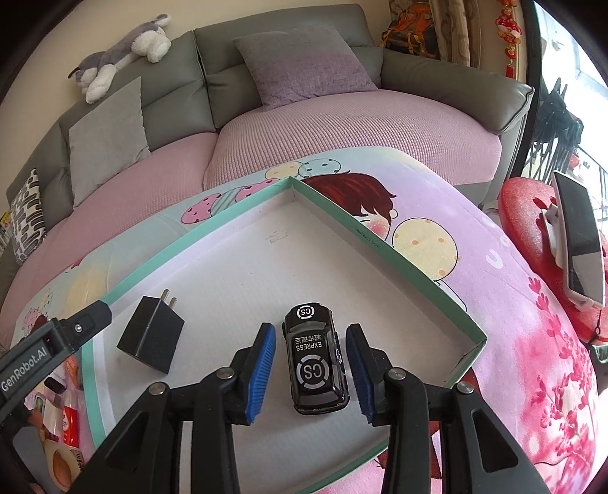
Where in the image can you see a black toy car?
[316, 361]

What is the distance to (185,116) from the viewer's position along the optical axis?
64.9cm

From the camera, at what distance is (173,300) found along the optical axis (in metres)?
0.195

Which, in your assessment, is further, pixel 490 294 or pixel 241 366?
pixel 490 294

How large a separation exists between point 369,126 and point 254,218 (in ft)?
1.119

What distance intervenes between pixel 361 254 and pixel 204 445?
0.573ft

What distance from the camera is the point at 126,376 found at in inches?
6.04

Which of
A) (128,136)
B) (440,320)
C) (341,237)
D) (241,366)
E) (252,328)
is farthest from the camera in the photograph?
(128,136)

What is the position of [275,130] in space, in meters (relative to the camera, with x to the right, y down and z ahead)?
(-0.069, -0.292, 0.431)

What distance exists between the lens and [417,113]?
1.444 ft

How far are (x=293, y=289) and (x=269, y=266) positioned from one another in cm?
3.4

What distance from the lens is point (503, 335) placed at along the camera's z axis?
12.3 centimetres

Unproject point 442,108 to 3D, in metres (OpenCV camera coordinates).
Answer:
(0.382, -0.457, 0.468)

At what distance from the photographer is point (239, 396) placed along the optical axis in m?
0.067

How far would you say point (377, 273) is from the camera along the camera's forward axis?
0.179 meters

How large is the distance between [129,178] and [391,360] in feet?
2.448

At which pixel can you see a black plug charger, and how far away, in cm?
(151,336), 13.9 cm

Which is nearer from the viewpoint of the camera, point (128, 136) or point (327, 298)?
point (327, 298)

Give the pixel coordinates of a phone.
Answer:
[578, 236]

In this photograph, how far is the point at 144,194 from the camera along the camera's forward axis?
1.305 feet
